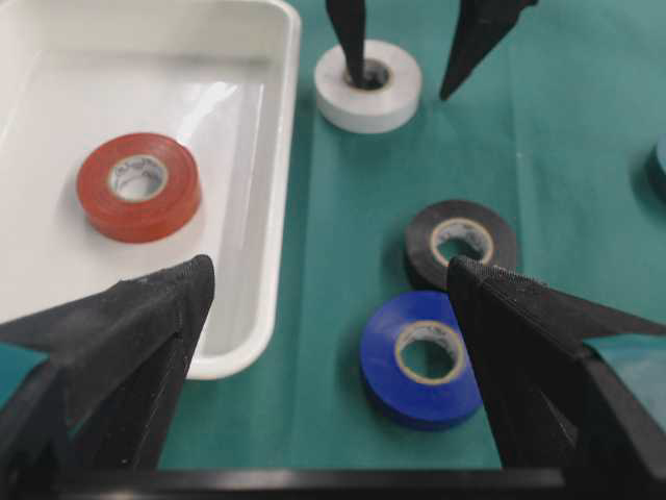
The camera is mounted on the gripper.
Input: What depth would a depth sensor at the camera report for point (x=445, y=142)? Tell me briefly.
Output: Point (x=445, y=142) has a depth from the camera of 18.2 in.
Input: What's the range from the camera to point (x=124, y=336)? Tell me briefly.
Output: The camera sees point (x=124, y=336) at a depth of 4.4 in.
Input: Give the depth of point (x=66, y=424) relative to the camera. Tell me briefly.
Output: The camera's distance to point (x=66, y=424) comes out to 3.6 in.
